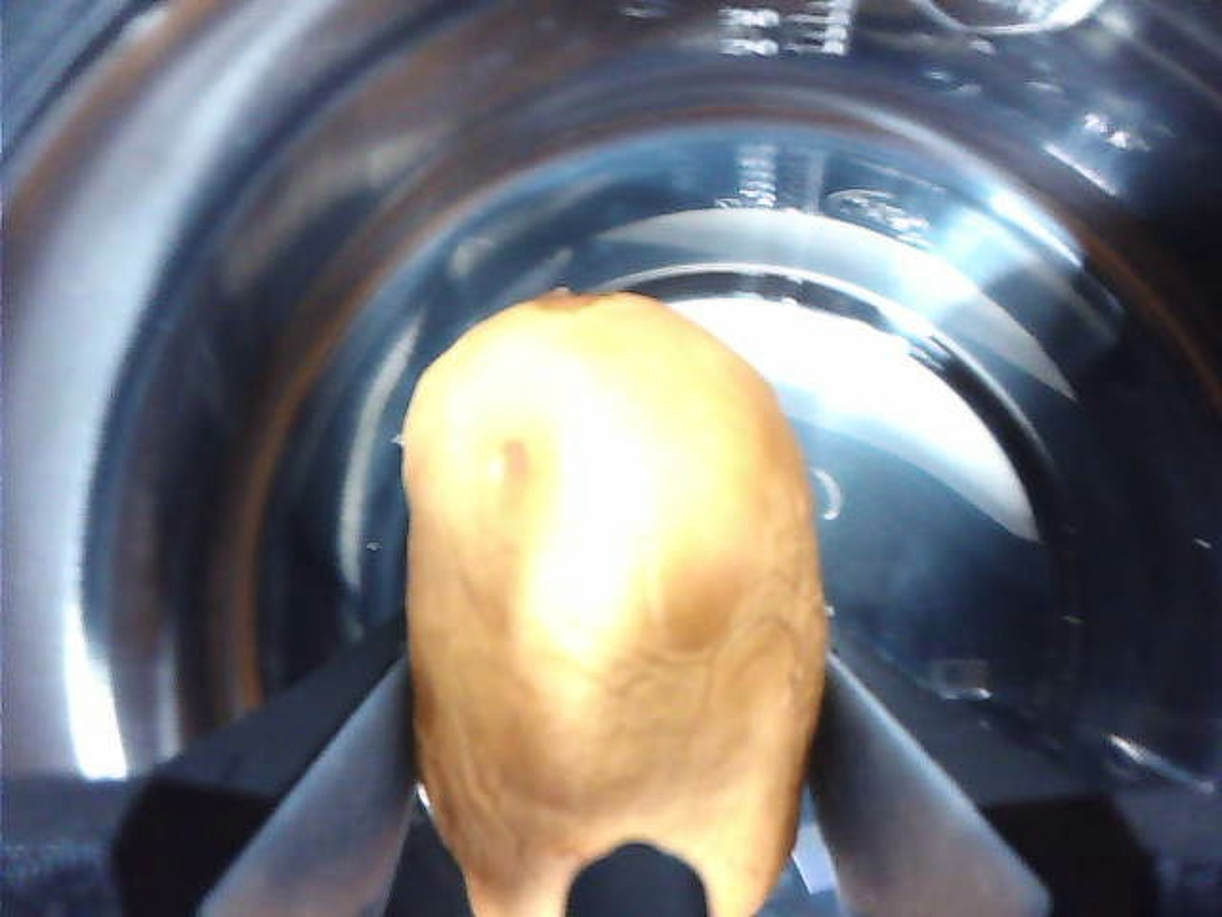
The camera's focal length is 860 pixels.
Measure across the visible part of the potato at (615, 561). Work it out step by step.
True size ≈ 5.6 cm
Edge pixels: (608, 295), (623, 843)
Size in pixels = √((623 − 608)² + (843 − 295)²) = 548 px
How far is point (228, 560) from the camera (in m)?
0.150
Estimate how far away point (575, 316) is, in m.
0.091
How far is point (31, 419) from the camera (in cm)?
11.8
